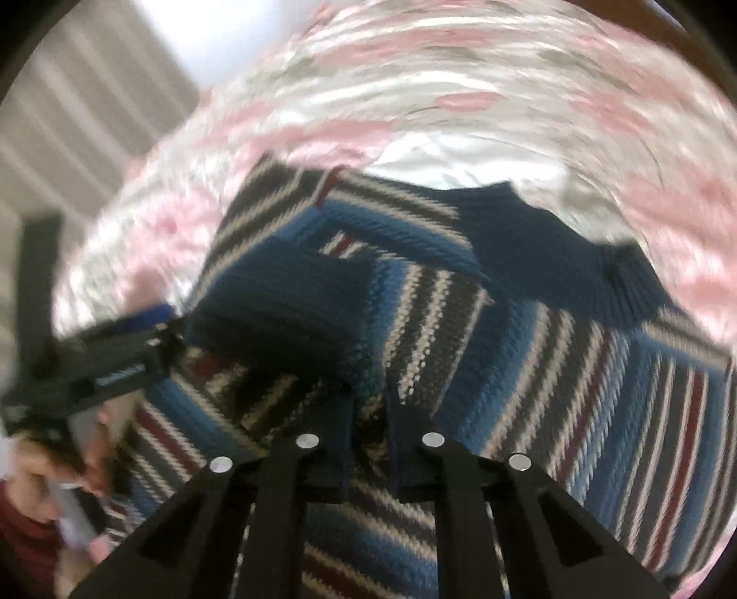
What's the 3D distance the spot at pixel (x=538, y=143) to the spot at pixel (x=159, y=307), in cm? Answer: I get 38.9 cm.
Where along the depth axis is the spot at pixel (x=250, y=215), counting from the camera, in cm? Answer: That's 21.4 cm.
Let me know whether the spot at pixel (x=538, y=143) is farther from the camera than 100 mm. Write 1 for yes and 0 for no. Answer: 1
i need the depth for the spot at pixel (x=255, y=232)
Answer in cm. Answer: It's about 20.5 cm away.
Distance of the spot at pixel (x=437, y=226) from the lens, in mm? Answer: Close to 188 mm.
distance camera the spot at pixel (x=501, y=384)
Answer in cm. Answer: 14.1 cm from the camera.
